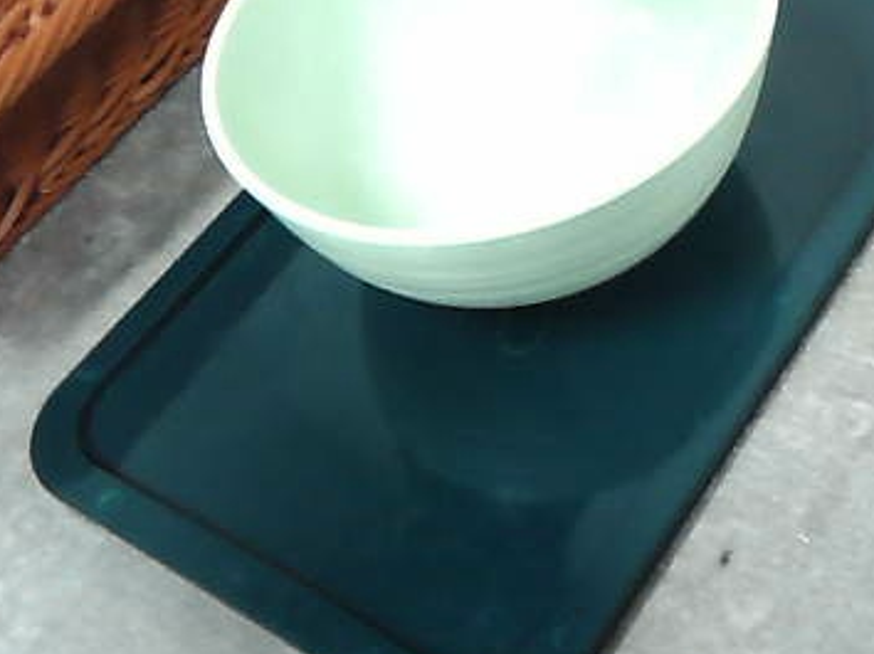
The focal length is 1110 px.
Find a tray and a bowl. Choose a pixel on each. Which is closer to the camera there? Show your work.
Tray: at (440, 497), depth ≈ 26.2 cm
Bowl: at (485, 77), depth ≈ 30.8 cm
Comparison: 26.2 < 30.8
Answer: tray
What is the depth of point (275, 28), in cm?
27.3
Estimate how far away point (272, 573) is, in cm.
25.4
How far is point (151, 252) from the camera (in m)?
0.322
